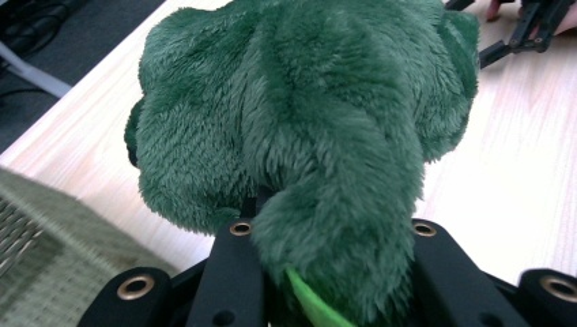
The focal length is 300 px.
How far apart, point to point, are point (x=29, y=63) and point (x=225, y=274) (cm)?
187.6 centimetres
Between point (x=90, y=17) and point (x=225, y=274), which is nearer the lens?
point (x=225, y=274)
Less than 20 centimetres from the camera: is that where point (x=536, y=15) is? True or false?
false
